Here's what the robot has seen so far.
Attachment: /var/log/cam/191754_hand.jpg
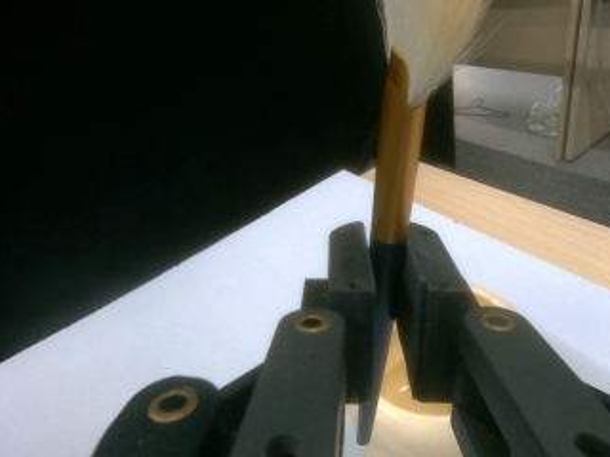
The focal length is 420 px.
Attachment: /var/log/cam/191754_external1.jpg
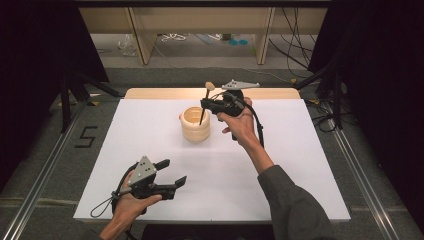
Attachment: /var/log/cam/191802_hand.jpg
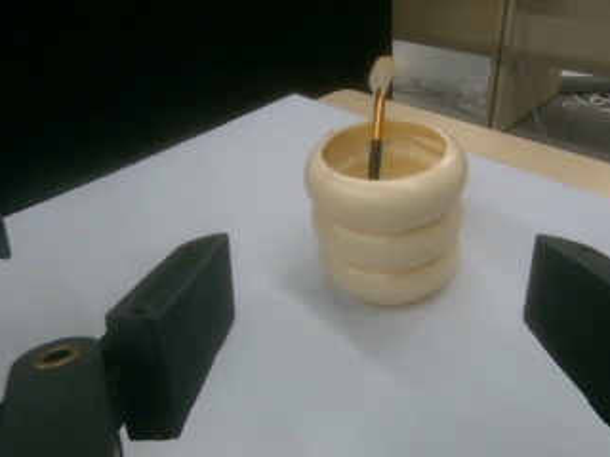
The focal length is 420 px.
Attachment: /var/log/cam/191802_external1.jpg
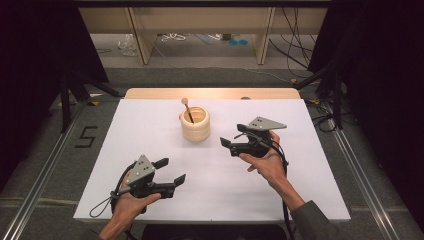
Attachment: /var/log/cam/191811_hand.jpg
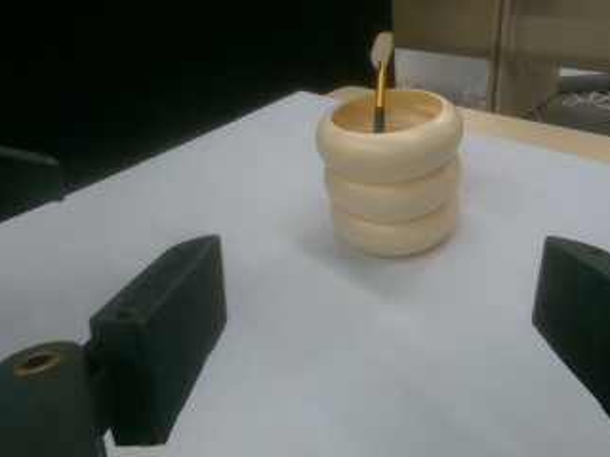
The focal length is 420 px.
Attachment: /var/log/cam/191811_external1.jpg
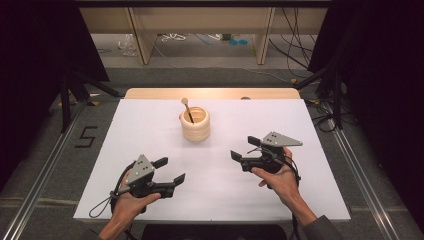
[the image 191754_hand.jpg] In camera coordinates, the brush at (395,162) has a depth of 83 mm.
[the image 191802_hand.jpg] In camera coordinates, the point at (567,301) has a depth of 83 mm.
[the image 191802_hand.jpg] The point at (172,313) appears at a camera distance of 70 mm.
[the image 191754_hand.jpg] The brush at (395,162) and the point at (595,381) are 271 mm apart.
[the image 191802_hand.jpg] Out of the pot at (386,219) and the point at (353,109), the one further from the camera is the point at (353,109).
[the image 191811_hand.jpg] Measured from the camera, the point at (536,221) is 310 mm away.
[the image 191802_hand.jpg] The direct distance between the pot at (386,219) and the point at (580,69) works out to 1726 mm.
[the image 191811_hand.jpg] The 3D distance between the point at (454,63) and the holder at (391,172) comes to 2509 mm.
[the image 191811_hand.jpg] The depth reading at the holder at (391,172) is 258 mm.
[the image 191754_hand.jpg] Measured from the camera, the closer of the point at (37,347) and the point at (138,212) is the point at (37,347).
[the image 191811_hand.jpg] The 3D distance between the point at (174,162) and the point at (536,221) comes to 406 mm.
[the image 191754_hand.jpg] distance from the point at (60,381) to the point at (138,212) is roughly 237 mm
